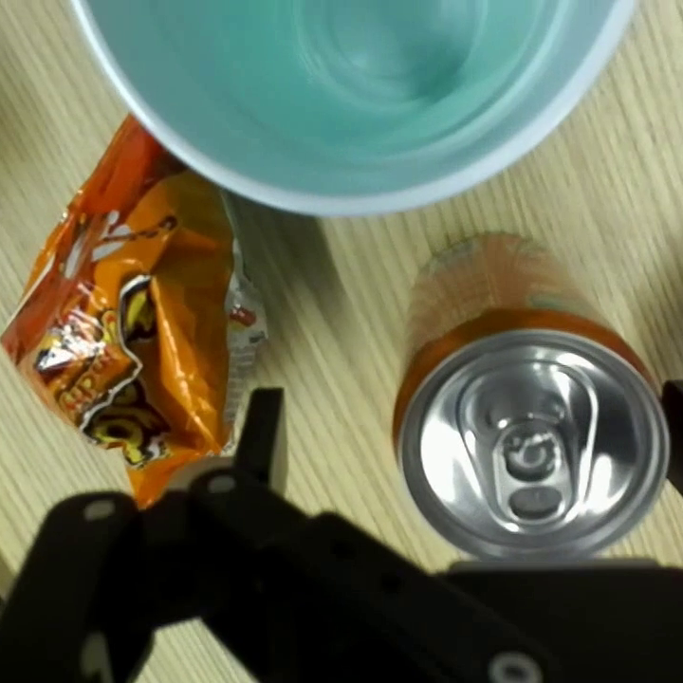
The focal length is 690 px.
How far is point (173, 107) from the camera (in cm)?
12.0
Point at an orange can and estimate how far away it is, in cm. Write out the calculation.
Pixel: (531, 485)
Edge pixels: (412, 494), (610, 327)
Span in pixels = √((610 - 412)² + (494 - 327)²) = 259 px
Actual span ≈ 5.3 cm
Distance from the camera = focal length · actual span / span in pixels = 690 · 5.3 / 259 = 14.1 cm
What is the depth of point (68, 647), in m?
0.078
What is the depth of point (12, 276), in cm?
25.6
